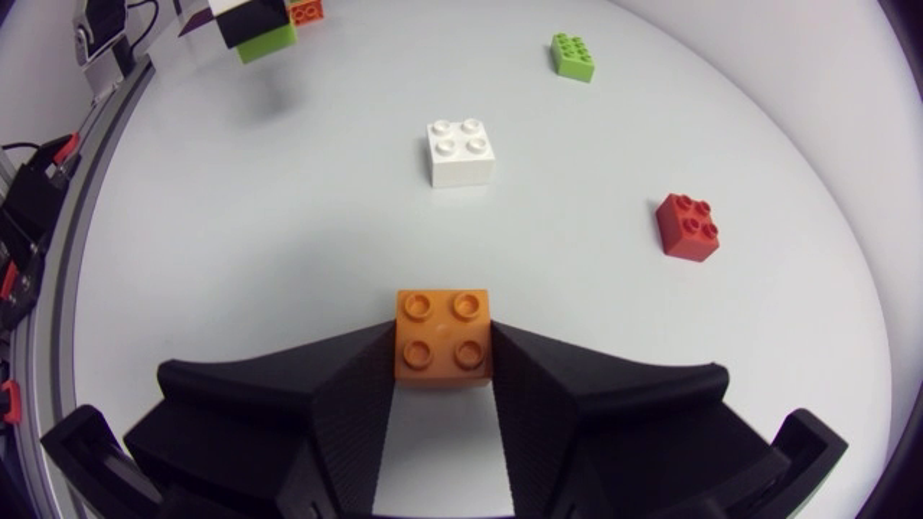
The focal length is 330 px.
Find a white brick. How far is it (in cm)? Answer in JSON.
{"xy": [462, 150], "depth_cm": 16.0}
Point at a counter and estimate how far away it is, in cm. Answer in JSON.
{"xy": [290, 232], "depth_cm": 15.3}
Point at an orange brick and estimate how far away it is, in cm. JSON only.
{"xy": [443, 332], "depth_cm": 10.3}
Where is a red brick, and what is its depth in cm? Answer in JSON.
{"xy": [688, 227], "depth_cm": 14.2}
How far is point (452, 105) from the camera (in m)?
0.214
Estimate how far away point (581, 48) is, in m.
0.247
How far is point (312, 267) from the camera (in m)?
0.143
